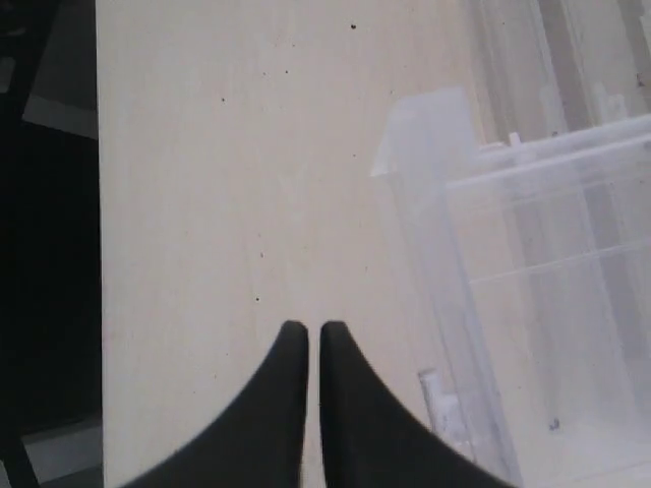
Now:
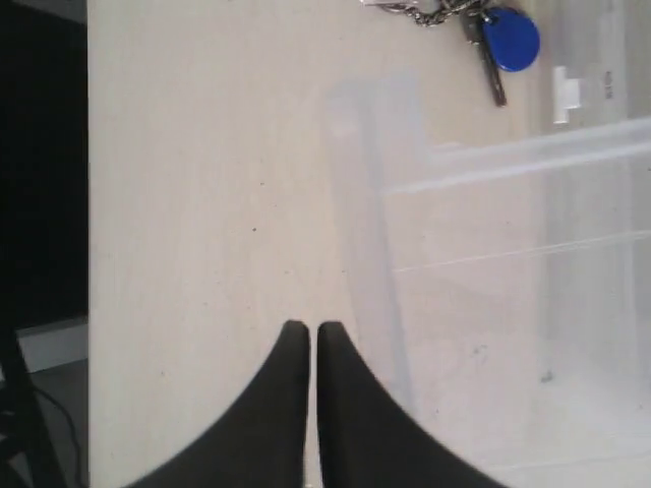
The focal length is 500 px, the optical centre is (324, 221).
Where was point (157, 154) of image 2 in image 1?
[172, 236]
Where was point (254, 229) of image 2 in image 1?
[264, 299]
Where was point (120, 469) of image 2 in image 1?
out of view
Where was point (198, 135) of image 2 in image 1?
[209, 218]
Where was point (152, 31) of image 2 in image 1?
[166, 132]
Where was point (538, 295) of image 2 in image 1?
[536, 345]
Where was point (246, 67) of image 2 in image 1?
[250, 156]
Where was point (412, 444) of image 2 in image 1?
on the gripper
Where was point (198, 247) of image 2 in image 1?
[212, 320]
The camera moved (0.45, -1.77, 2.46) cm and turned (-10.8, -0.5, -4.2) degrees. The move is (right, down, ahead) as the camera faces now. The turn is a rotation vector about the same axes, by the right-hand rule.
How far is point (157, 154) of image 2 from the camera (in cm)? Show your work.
In image 1: (172, 236)
Lens distortion: small
Corrected for the turn = (172, 236) rotated by (10.8, 0.5, 4.2) degrees = (177, 130)
Disparity in y = 130 - 154 = -24 px
Pixels from centre = 130 - 221 = -91 px
Depth = (focal length × move down - pixels from centre × move ahead) / disparity = (500 × (-1.77) - (-91) × 2.46) / (-24) = (-885 - (-223.86)) / (-24) = -661.14 / (-24) = 27.5 cm
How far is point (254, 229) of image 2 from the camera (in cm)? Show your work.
In image 1: (264, 299)
Lens distortion: small
Corrected for the turn = (264, 299) rotated by (10.8, 0.5, 4.2) degrees = (267, 200)
Disparity in y = 200 - 229 = -29 px
Pixels from centre = 200 - 221 = -21 px
Depth = (focal length × move down - pixels from centre × move ahead) / disparity = (500 × (-1.77) - (-21) × 2.46) / (-29) = (-885 - (-51.66)) / (-29) = -833.34 / (-29) = 28.7 cm
